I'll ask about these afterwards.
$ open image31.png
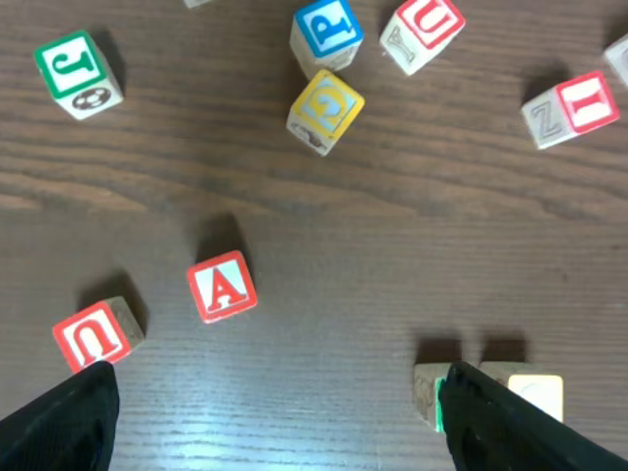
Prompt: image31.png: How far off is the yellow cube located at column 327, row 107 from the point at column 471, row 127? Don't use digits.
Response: Ten centimetres.

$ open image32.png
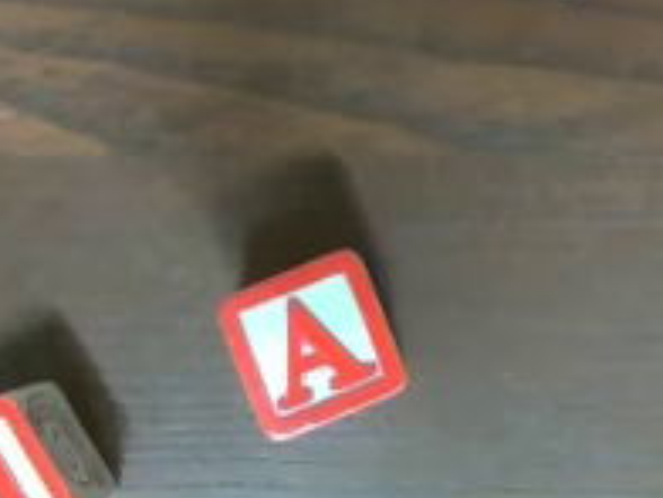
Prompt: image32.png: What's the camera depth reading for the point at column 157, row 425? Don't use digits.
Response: Twenty-five centimetres.

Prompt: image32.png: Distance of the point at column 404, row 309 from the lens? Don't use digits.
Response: Twenty-five centimetres.

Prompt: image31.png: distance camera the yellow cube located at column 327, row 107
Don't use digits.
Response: Twenty-three centimetres.

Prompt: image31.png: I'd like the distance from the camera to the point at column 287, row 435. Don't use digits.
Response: Twenty-four centimetres.

